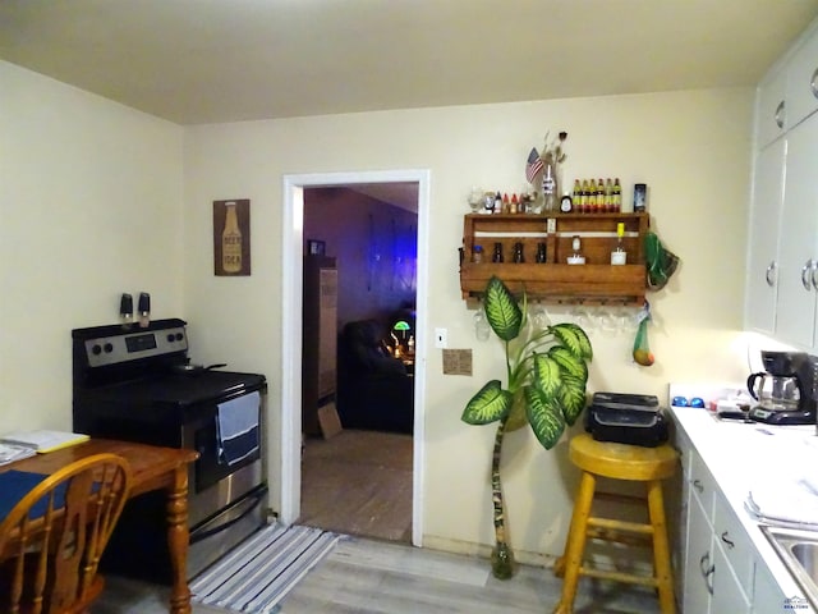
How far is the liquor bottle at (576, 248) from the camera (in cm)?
263.8
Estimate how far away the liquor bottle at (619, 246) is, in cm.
256.4
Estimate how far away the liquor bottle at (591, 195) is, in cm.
259.6
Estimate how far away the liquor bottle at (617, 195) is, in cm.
258.2
